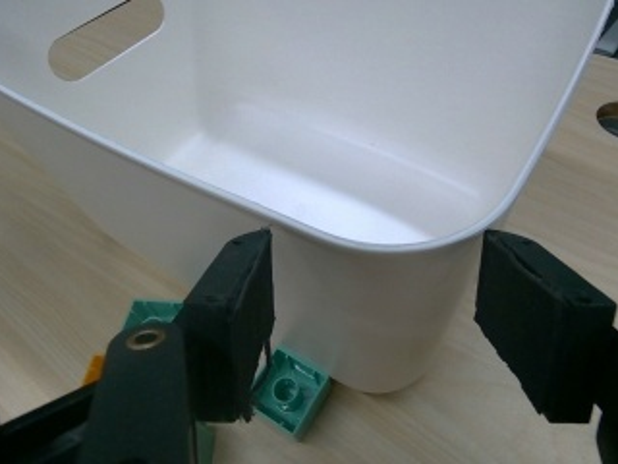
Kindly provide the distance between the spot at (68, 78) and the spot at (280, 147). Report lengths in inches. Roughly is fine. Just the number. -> 10
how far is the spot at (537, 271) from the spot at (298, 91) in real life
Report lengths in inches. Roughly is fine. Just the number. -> 11
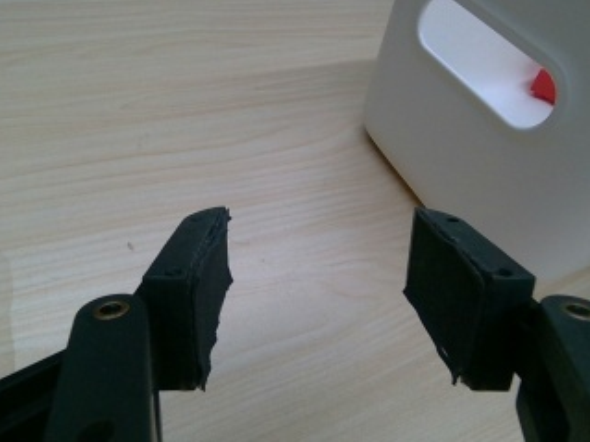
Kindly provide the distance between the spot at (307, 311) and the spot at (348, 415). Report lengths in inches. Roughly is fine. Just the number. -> 2
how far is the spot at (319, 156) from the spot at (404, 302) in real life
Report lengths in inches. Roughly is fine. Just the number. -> 4
